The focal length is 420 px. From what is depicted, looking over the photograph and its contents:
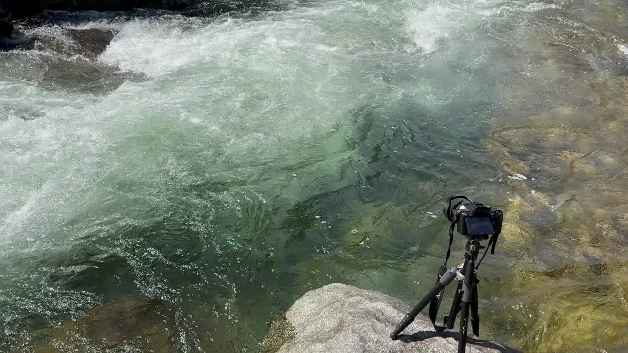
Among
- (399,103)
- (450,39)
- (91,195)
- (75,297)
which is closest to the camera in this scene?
(75,297)

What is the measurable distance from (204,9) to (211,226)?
826 centimetres

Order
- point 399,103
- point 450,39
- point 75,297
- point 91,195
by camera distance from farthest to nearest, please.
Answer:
1. point 450,39
2. point 399,103
3. point 91,195
4. point 75,297

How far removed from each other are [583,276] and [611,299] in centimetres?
33

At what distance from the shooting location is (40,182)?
18.5 feet

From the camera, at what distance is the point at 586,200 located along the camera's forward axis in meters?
5.64

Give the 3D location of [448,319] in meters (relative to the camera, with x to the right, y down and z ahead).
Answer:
(1.00, 1.07, 3.14)

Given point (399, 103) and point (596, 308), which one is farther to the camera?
point (399, 103)

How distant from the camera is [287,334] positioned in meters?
3.84

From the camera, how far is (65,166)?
5908mm

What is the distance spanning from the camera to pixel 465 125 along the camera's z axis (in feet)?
23.7

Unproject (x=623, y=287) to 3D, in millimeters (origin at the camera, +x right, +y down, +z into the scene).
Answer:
(3290, 1185, 4508)

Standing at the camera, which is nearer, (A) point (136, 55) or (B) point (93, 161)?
(B) point (93, 161)

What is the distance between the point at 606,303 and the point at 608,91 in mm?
5440

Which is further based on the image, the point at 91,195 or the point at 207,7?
the point at 207,7

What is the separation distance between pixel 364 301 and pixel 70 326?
9.14ft

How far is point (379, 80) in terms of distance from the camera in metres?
8.39

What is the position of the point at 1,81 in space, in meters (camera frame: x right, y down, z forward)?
(-5.71, -1.73, 7.67)

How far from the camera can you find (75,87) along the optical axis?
784cm

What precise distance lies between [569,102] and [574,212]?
323 centimetres

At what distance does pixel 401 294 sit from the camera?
4502 millimetres

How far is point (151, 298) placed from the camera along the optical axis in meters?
4.31

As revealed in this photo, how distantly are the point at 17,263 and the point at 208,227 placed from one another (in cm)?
206
